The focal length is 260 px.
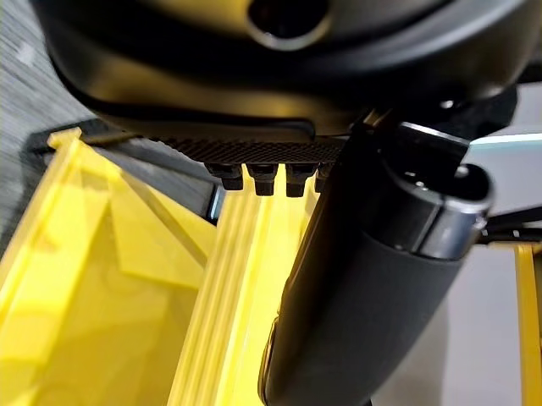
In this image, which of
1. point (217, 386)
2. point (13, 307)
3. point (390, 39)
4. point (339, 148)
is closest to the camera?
point (390, 39)

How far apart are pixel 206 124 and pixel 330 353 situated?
7.5 centimetres

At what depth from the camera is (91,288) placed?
0.483 meters

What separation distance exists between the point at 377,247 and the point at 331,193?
1.8 cm

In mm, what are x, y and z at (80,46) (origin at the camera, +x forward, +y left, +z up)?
(50, 40, 33)

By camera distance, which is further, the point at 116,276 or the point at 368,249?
the point at 116,276

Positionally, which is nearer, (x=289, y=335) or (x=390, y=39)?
(x=390, y=39)

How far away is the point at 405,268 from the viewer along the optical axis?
0.201 ft

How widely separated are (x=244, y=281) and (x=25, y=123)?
0.644 meters

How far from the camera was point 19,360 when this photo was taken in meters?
0.388

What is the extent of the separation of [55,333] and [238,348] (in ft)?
1.342

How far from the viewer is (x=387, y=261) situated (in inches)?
2.42

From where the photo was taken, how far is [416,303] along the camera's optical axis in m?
0.066

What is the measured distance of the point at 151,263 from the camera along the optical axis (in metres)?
0.596

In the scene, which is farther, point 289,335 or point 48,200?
point 48,200

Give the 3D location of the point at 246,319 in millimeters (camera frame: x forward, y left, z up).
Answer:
(239, 36, -97)

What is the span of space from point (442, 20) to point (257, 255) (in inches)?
9.20

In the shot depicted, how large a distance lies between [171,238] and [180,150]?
2.027ft

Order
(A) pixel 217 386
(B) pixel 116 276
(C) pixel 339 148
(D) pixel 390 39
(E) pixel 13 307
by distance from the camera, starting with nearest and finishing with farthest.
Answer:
(D) pixel 390 39, (C) pixel 339 148, (A) pixel 217 386, (E) pixel 13 307, (B) pixel 116 276

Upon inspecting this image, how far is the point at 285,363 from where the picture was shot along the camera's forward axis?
0.091 m

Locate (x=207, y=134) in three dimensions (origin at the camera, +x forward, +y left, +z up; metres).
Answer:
(0.068, 0.021, 0.021)

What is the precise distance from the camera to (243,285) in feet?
0.811

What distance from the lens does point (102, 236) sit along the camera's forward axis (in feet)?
1.628
